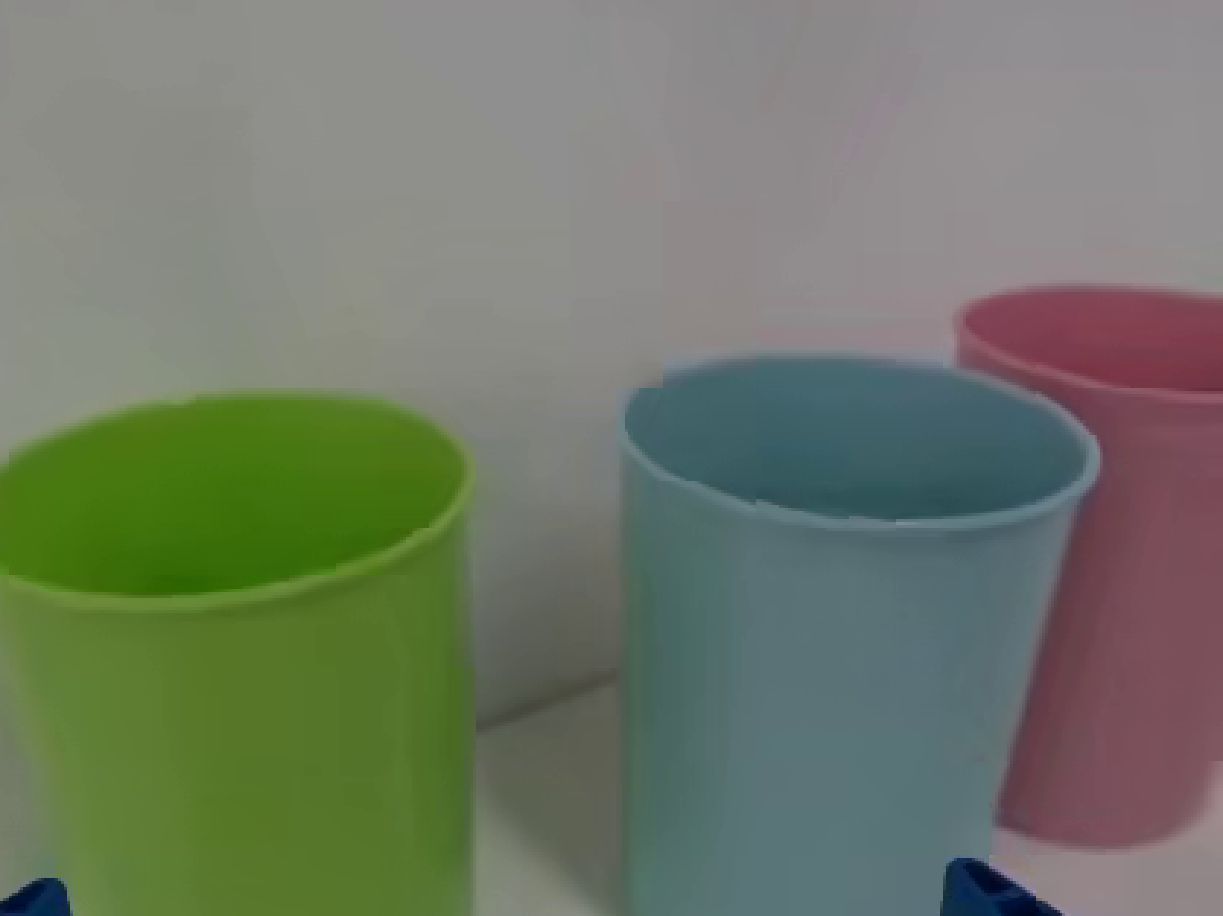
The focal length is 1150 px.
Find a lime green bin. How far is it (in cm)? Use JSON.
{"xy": [234, 736], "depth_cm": 32.9}
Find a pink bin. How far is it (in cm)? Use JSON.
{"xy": [1125, 544], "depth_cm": 45.8}
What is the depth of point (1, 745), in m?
0.476
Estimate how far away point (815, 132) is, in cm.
56.3
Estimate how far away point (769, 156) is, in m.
0.554
